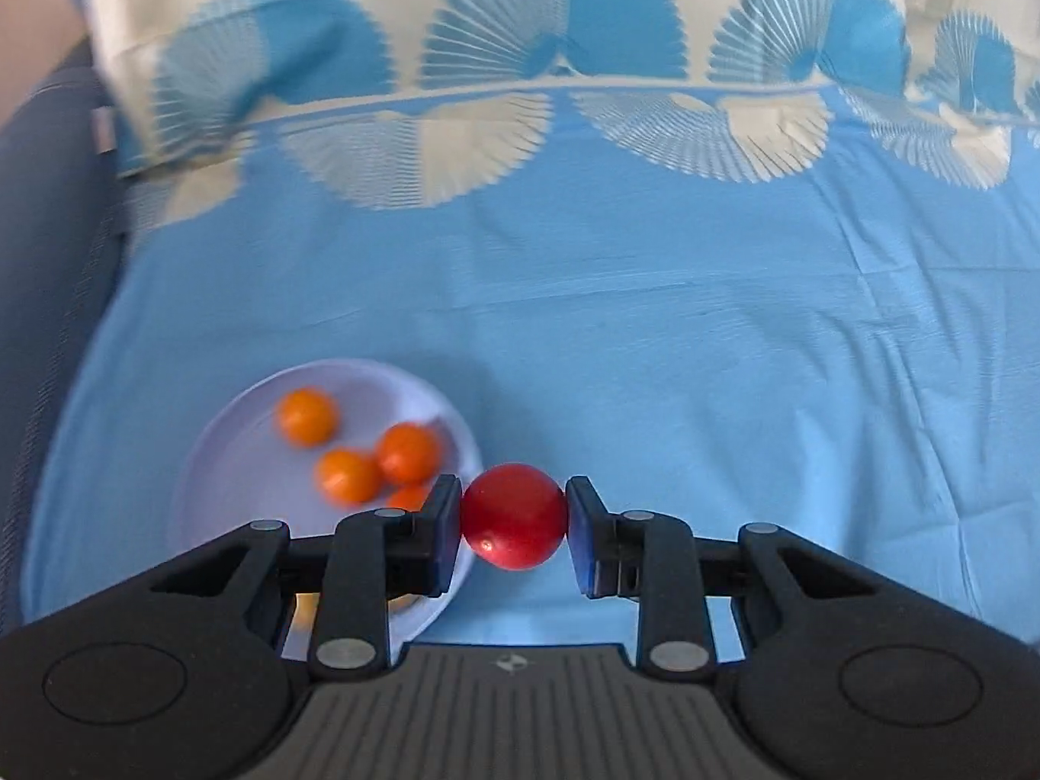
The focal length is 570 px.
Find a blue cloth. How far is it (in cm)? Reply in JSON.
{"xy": [685, 338], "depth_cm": 37.8}
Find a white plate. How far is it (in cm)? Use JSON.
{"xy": [227, 452], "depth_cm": 33.3}
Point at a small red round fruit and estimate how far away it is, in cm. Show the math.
Pixel: (513, 509)
Opposite edges: (514, 463), (514, 570)
Size in the image = 570 - 463 = 107 px
True size ≈ 2.7 cm
Distance from the camera = focal length · true size / size in the image = 570 · 2.7 / 107 = 14.4 cm
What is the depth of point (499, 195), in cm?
46.0
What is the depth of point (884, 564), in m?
0.274
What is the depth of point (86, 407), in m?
0.361
